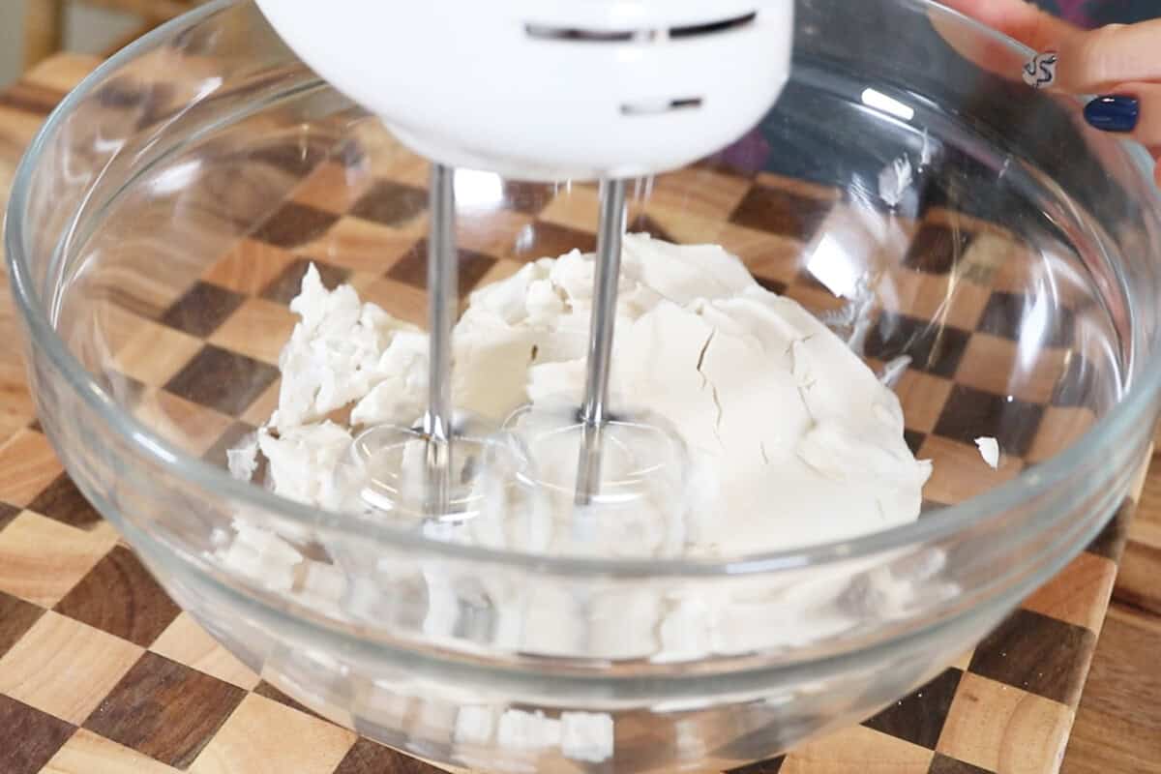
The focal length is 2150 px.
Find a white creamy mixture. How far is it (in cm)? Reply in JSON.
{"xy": [669, 364], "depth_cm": 54.4}
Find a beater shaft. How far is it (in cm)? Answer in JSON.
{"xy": [437, 335], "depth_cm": 48.9}
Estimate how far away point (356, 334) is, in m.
0.563
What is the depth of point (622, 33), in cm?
38.8
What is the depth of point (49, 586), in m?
0.518
